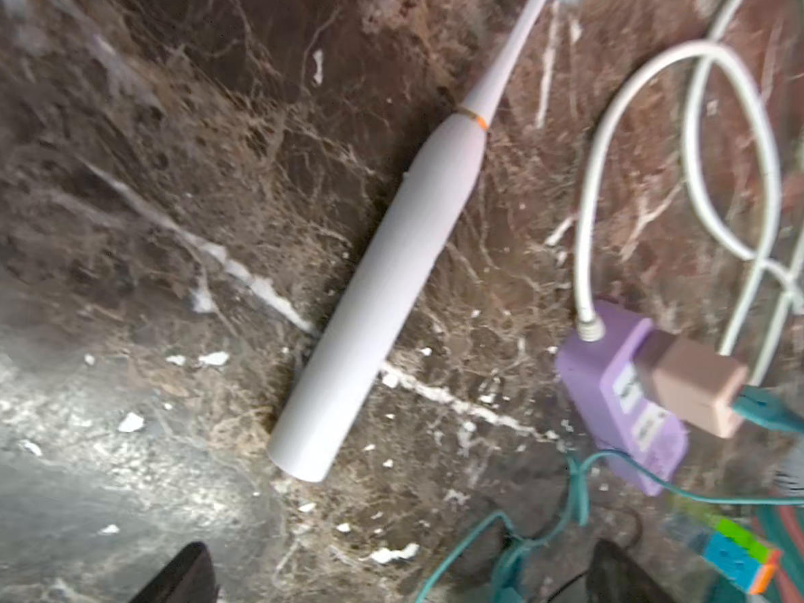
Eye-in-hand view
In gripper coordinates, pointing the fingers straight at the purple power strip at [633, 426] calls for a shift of 5.8 inches to the right and 4.0 inches down.
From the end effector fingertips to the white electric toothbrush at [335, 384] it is 2.9 inches.
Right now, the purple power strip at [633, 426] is 9.4 inches from the gripper tips.
